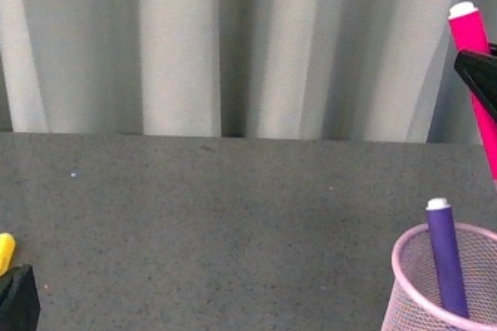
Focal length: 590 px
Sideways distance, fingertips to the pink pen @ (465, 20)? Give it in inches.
4.3 in right

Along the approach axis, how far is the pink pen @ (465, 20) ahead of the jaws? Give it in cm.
20.2 cm

